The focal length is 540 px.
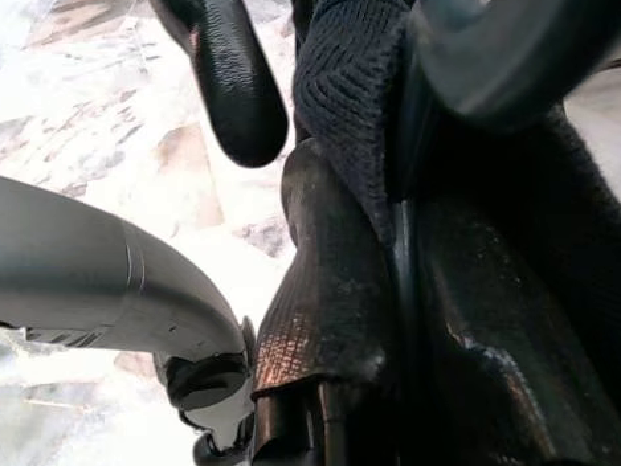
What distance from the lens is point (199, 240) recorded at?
3.090ft

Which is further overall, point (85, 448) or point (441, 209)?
point (85, 448)

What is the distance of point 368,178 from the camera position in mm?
67

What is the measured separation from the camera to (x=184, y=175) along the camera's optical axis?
1.026 metres

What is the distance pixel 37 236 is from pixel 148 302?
8.1 cm

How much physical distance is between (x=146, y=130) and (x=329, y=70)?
1.109 metres

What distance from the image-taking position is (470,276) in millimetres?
62

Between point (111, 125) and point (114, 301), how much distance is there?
35.91 inches

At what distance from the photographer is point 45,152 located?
44.94 inches

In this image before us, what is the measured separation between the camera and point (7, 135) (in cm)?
120.0

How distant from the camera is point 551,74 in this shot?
5.9 cm

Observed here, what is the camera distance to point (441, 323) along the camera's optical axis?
6.0 cm

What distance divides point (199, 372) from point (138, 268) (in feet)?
0.494

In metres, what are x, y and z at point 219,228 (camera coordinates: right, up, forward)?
(-0.160, 0.008, 0.948)

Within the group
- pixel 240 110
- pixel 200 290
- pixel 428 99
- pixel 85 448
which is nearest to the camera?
pixel 428 99

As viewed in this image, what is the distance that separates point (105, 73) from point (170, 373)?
1014 mm

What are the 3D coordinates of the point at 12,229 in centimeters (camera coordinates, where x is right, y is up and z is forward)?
(-15.6, 0.2, 28.6)

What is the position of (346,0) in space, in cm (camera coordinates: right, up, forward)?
(0.6, 3.8, 8.5)

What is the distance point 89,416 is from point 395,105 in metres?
0.935

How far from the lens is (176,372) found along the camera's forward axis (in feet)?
1.484

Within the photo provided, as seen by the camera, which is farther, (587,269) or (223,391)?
(223,391)

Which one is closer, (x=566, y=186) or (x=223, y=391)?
(x=566, y=186)

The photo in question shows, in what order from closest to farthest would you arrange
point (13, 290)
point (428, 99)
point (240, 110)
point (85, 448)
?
point (428, 99) → point (240, 110) → point (13, 290) → point (85, 448)
